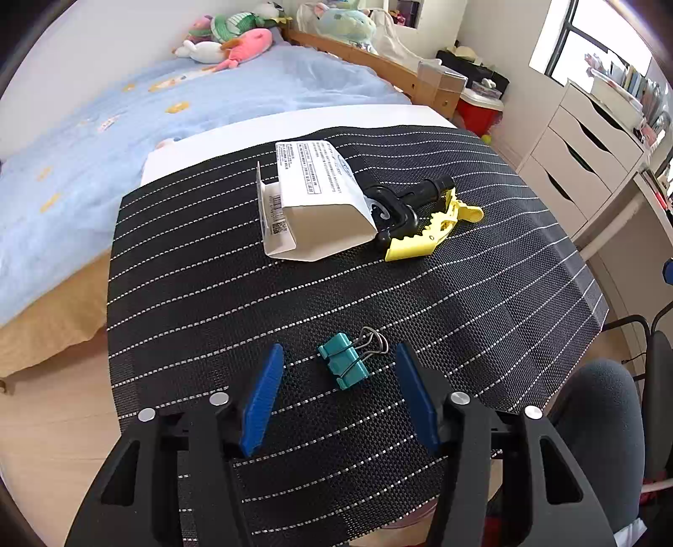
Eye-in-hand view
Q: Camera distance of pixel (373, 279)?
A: 15.3 centimeters.
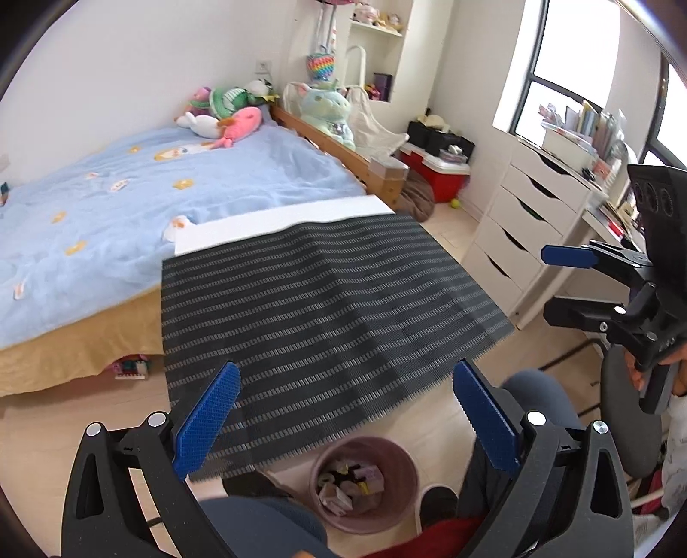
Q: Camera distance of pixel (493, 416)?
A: 7.3 centimeters.
